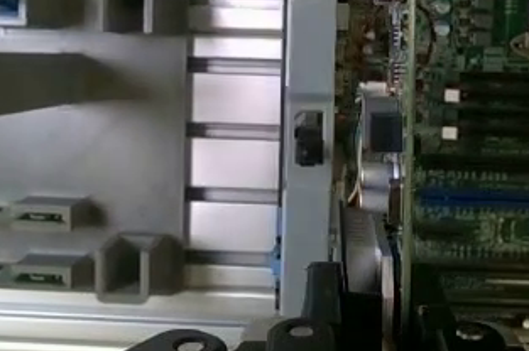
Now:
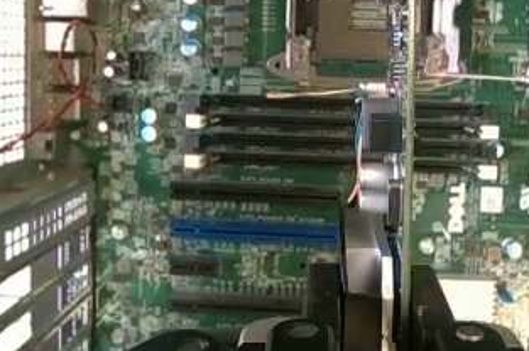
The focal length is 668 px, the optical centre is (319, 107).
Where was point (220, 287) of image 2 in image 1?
[459, 252]
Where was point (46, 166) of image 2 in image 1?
hidden
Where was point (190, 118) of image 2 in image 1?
[448, 93]
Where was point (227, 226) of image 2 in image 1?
[467, 195]
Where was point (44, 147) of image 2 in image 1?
hidden
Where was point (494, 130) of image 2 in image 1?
out of view
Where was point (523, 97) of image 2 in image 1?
out of view
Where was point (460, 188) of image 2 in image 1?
out of view
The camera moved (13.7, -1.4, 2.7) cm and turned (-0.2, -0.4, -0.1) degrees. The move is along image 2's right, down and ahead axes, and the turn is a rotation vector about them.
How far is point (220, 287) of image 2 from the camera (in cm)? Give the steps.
In image 1: (459, 252)
Lens distortion: small
With the camera's turn undone = (459, 252) rotated by (0.2, 0.4, 0.1) degrees = (464, 250)
Shift in x = 464 - 220 = 244 px
Pixels from centre = 464 - 319 = 145 px
Depth = (focal length * move right - pixels from centre * move ahead) / shift = (668 * 13.7 - 145 * 2.7) / 244 = (9151.6 - 391.5) / 244 = 8760.1 / 244 = 35.9 cm
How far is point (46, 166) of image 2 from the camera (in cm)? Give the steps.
In image 1: hidden, so can't triangulate
Depth ~ 33.7 cm
